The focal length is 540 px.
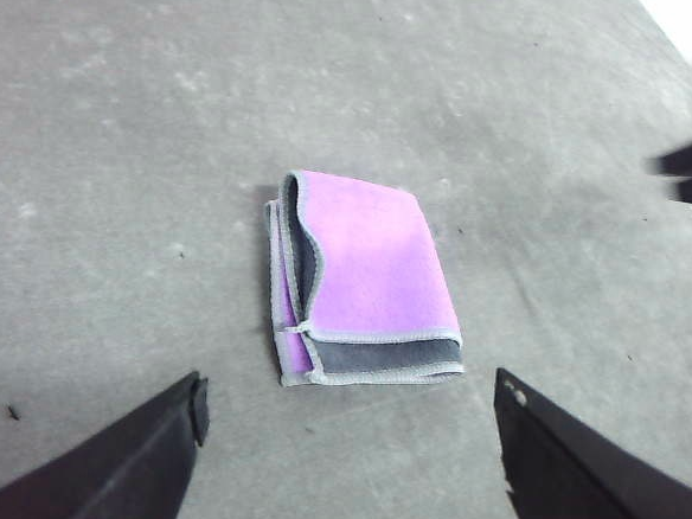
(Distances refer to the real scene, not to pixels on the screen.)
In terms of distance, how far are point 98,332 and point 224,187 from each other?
12.2 cm

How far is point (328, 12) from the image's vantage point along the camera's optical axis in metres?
0.496

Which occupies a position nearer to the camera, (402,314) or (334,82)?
(402,314)

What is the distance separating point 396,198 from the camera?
0.376 metres

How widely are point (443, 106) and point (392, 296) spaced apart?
0.241 m

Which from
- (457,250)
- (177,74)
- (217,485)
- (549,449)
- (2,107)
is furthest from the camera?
(457,250)

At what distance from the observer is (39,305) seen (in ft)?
0.872

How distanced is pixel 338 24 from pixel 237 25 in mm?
104

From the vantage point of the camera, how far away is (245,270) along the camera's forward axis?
0.325 metres

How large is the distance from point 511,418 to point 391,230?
0.839ft

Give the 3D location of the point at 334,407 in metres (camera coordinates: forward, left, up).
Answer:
(0.305, 0.006, -0.084)

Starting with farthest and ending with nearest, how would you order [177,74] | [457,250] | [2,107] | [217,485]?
[457,250] → [177,74] → [2,107] → [217,485]

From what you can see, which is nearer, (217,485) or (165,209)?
(217,485)

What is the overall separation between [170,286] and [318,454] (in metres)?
0.122

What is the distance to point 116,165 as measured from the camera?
324mm

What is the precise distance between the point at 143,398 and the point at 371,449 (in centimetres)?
12.5

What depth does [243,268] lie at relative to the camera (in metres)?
0.324

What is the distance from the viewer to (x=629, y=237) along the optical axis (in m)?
0.523

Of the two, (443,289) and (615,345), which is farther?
(615,345)

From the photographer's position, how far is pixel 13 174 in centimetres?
29.4

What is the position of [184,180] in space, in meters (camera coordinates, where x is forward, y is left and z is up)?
(0.338, 0.101, 0.049)

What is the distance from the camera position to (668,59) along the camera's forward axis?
82.0cm

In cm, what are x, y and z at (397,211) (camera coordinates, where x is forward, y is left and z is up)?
(37.2, -3.6, 3.3)
